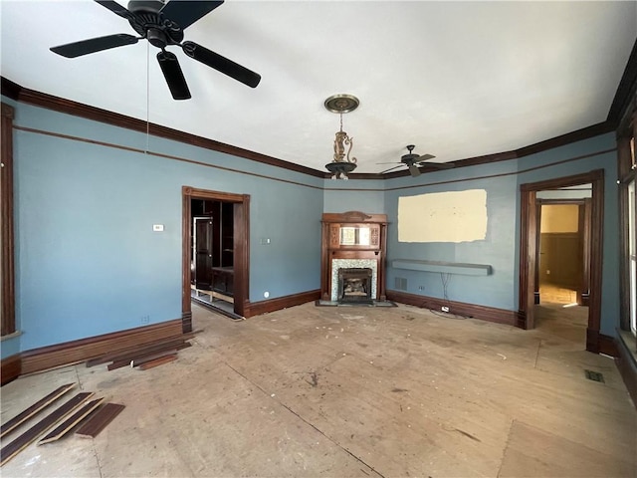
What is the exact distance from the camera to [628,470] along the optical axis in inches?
64.0

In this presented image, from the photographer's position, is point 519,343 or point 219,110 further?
point 519,343

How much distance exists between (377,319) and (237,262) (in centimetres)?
272

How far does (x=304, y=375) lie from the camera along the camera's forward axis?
271 cm

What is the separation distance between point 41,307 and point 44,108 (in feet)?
7.03

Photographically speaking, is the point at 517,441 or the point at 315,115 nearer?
the point at 517,441

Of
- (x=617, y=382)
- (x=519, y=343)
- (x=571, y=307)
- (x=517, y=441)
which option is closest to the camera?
(x=517, y=441)

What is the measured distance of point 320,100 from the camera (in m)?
2.72

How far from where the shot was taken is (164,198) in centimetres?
364

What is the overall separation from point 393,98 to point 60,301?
4232 mm

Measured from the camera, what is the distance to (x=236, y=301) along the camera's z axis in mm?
4781

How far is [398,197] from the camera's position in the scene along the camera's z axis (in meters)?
5.85

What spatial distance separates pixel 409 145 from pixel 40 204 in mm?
4707

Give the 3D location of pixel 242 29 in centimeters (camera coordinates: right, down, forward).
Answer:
(-54, -147, 182)

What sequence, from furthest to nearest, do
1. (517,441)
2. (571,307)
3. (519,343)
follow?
(571,307) → (519,343) → (517,441)

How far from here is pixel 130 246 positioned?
3.35 metres

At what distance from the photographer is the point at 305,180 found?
18.5ft

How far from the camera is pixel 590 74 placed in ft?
7.41

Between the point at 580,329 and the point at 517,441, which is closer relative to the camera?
the point at 517,441

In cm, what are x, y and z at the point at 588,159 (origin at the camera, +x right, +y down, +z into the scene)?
(361, -106, 345)

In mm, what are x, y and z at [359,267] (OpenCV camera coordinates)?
(937, 644, 5867)

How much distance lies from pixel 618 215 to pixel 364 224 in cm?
376

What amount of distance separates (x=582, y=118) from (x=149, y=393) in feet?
18.3
